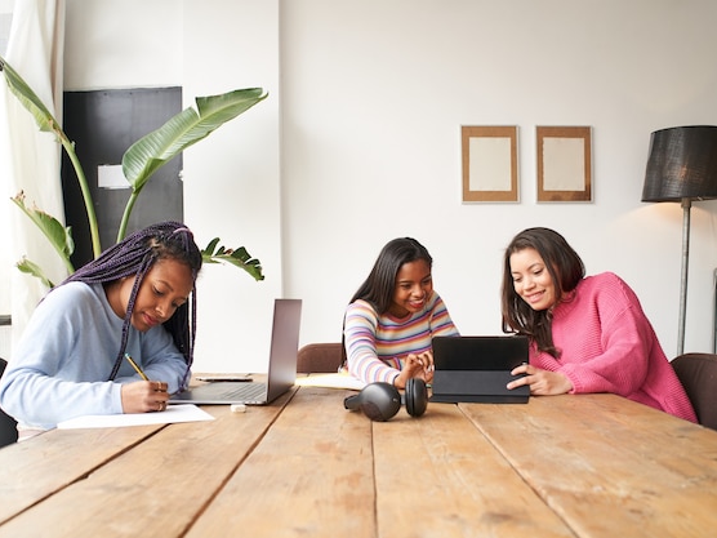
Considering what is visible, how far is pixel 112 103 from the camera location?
13.4ft

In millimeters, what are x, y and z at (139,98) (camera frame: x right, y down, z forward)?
(-1242, -968, 4076)

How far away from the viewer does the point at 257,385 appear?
2007 millimetres

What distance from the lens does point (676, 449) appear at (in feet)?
3.57

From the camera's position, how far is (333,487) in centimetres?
89

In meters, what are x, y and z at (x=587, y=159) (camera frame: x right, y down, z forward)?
(1.29, -0.62, 3.99)

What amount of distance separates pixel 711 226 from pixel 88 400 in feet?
12.1

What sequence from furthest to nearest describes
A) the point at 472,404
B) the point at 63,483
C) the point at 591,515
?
the point at 472,404 → the point at 63,483 → the point at 591,515

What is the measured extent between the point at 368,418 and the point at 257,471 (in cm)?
46

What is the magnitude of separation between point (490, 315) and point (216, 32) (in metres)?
2.16

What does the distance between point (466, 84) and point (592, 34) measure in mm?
781

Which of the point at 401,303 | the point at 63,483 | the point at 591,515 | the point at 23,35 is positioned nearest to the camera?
the point at 591,515

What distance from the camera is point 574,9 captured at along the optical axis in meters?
4.01

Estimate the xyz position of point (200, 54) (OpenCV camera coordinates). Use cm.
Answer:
(-86, -116, 388)

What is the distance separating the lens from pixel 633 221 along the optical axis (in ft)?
13.2

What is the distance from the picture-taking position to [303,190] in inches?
156

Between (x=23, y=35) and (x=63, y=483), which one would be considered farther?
(x=23, y=35)

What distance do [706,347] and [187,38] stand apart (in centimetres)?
339

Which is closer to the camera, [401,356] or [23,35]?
[401,356]

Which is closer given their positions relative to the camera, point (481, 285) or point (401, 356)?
point (401, 356)

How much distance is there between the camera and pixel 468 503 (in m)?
0.81

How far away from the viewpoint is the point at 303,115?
13.1ft

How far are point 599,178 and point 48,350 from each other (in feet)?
10.7
